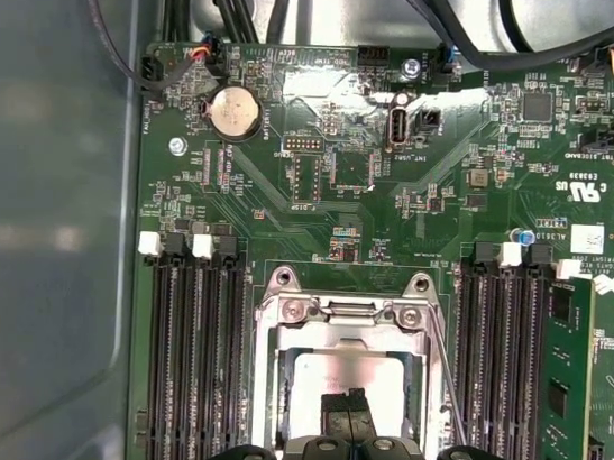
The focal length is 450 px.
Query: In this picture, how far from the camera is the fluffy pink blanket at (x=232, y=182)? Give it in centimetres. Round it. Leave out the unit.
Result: Not found.
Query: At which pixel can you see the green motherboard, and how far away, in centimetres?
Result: (x=335, y=181), 18cm
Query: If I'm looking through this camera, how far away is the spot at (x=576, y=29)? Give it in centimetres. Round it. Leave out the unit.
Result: 19
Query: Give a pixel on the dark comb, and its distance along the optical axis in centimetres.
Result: Not in view.
